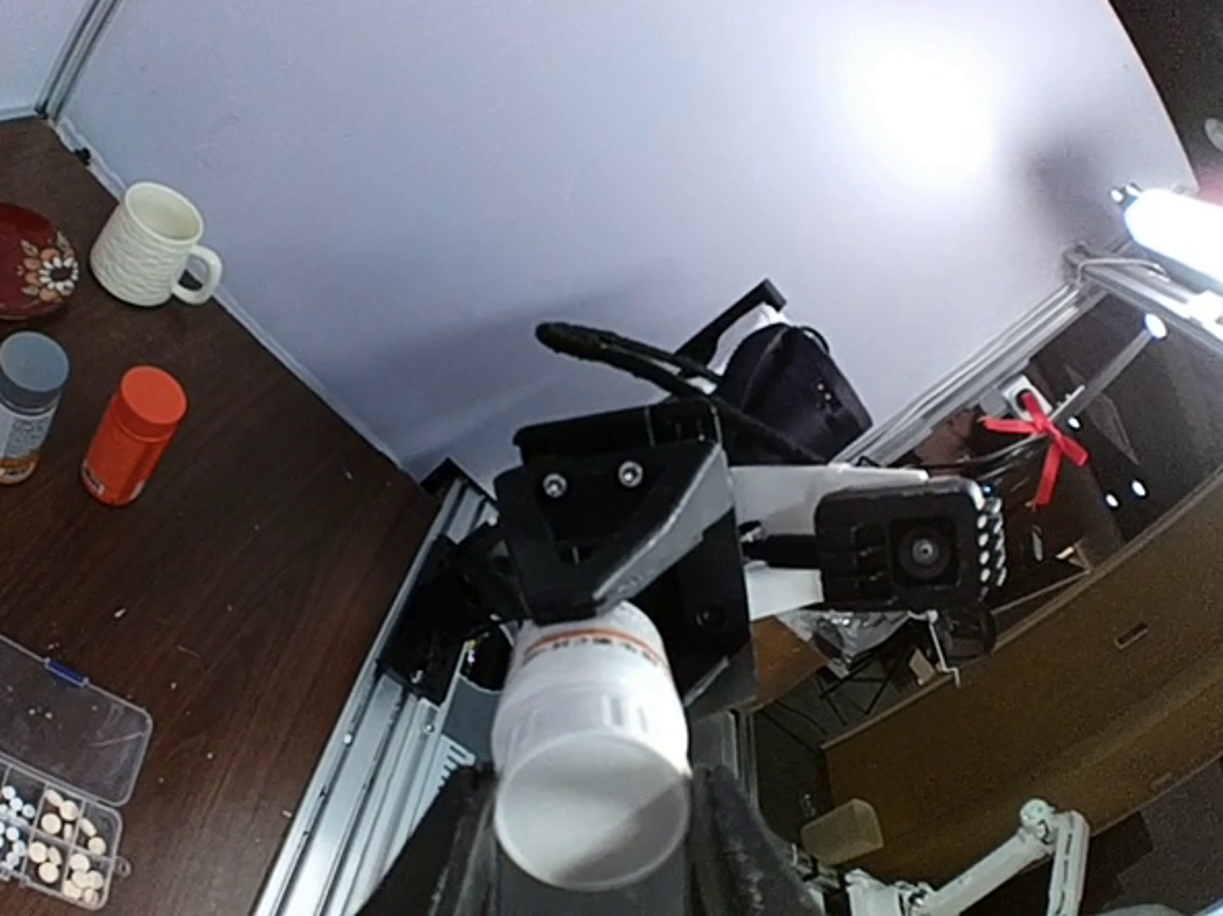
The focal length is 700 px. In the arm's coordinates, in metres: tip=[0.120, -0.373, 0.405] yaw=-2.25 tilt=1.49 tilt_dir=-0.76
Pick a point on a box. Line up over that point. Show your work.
Box: at (31, 731)
Spot straight below the gripper: (591, 801)
Error right in the picture ≈ -0.092 m
Error up in the picture ≈ 0.113 m
Picture right, in the arm's axes = (cos(yaw), sin(yaw)) = (cos(-2.25), sin(-2.25)) = (-0.628, -0.778)
Picture up, in the arm's axes = (-sin(yaw), cos(yaw)) = (0.778, -0.628)
Move = error right · picture right + error up · picture up = -0.092 · (-0.628, -0.778) + 0.113 · (0.778, -0.628) = (0.146, 0.001) m
Target = tip + move = (0.120, -0.373) + (0.146, 0.001) = (0.266, -0.372) m
Length of the move = √(0.146² + 0.001²) = 0.146 m
Already lined up (within 0.02 m)? 0.146 ≥ 0.02, so no
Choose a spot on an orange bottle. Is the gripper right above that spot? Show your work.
Orange bottle: at (145, 411)
Spot straight below the gripper: (591, 801)
Error right in the picture ≈ -0.147 m
Error up in the picture ≈ 0.303 m
Picture right, in the arm's axes = (cos(yaw), sin(yaw)) = (cos(-2.25), sin(-2.25)) = (-0.628, -0.778)
Picture up, in the arm's axes = (-sin(yaw), cos(yaw)) = (0.778, -0.628)
Move = error right · picture right + error up · picture up = -0.147 · (-0.628, -0.778) + 0.303 · (0.778, -0.628) = (0.328, -0.076) m
Target = tip + move = (0.120, -0.373) + (0.328, -0.076) = (0.448, -0.449) m
Length of the move = √(0.328² + (-0.076)²) = 0.337 m
Lined up (within 0.02 m)? 0.337 ≥ 0.02, so no
